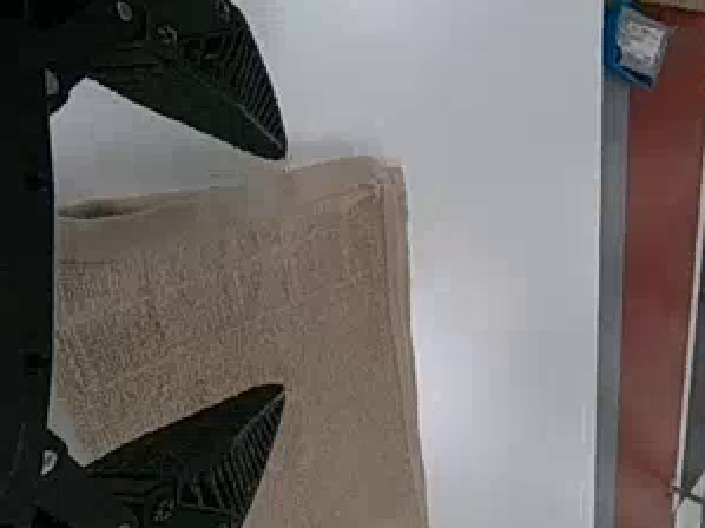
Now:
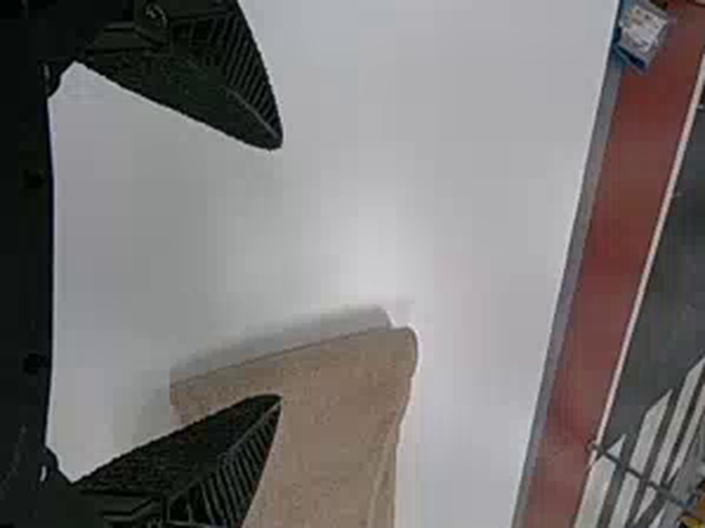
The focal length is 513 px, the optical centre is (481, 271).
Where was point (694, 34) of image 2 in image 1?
[696, 41]
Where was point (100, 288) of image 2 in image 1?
out of view
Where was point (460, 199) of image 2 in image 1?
[443, 223]
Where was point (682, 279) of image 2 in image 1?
out of view
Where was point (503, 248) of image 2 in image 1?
[513, 279]
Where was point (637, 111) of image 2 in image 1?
[652, 128]
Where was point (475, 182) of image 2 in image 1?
[458, 200]
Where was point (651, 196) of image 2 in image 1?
[685, 212]
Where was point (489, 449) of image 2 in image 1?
out of view
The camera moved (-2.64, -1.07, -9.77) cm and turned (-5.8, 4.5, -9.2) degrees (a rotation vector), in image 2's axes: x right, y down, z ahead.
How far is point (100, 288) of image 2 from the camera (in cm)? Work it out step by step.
Match in image 1: out of view, so can't triangulate
Depth by eye ≈ 25.6 cm
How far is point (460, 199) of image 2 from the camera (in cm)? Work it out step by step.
Match in image 1: (443, 223)
Lens distortion: small
Corrected for the turn = (443, 223) rotated by (5.8, -4.5, 9.2) degrees = (414, 161)
Parallax in x = 414 - 460 = -46 px
Pixels from centre = 414 - 481 = -67 px
Depth = (focal length × move right - pixels from centre × move ahead) / parallax = (513 × (-2.64) - (-67) × (-9.77)) / (-46) = (-1354.32 - 654.59) / (-46) = -2008.91 / (-46) = 43.7 cm
